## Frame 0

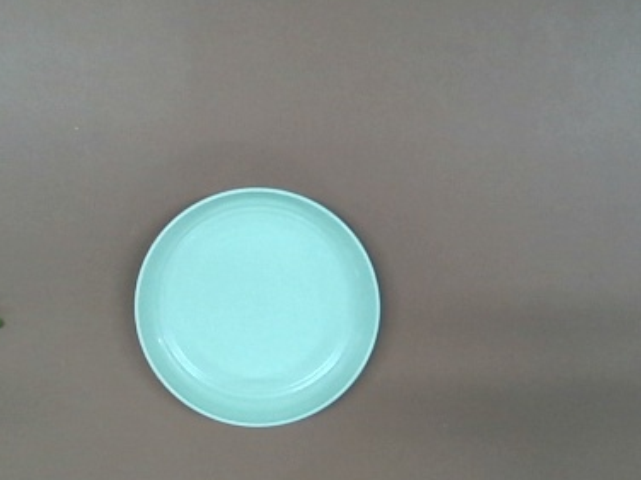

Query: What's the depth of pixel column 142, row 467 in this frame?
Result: 569 mm.
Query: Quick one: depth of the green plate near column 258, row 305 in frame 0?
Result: 552 mm.
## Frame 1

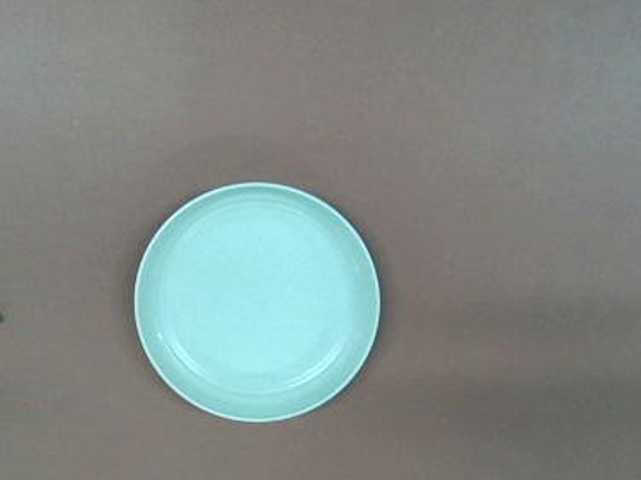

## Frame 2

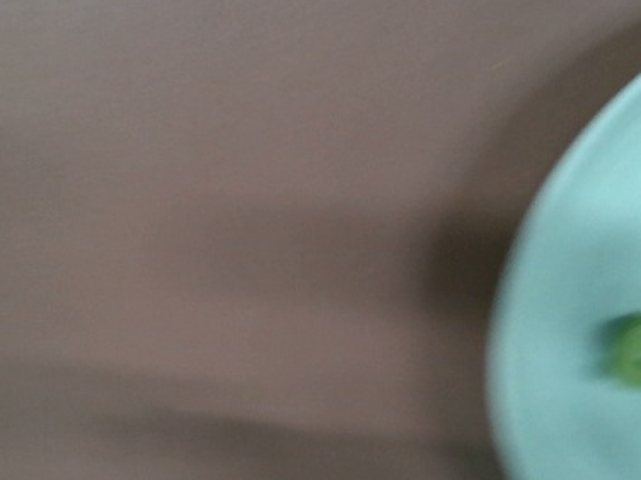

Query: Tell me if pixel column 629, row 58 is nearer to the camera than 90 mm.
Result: No.
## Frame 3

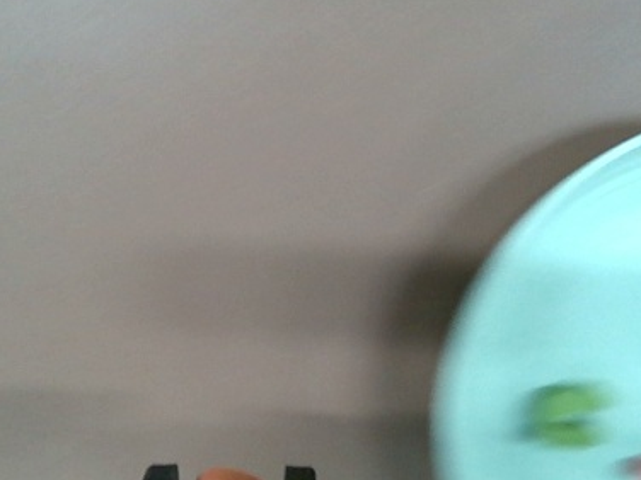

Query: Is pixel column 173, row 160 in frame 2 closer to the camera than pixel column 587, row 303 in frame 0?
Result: Yes.
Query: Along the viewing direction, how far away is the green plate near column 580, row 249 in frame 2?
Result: 201 mm.
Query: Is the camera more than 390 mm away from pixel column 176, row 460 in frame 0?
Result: Yes.
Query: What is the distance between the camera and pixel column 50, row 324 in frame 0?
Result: 548 mm.
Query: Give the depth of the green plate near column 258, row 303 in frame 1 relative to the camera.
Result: 552 mm.
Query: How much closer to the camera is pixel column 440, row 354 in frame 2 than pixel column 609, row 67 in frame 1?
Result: 332 mm.
